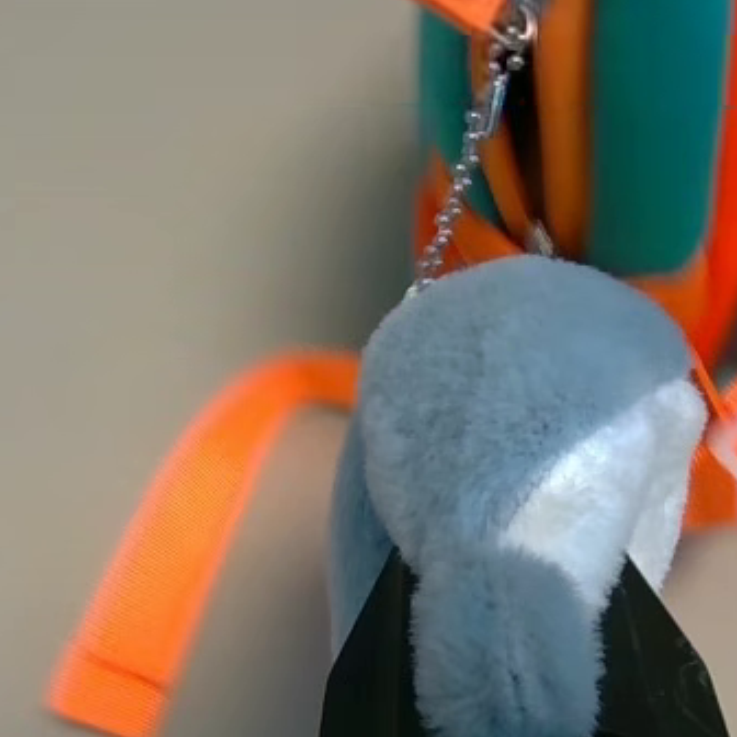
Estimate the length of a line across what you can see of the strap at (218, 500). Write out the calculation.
Physical size: about 13.0 cm
Edge pixels: (85, 724), (306, 353)
Size in pixels = sqrt((306 - 85)^2 + (724 - 353)^2) = 432 px
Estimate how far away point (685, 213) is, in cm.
17.5
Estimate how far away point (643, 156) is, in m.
0.167
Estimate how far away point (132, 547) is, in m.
0.244
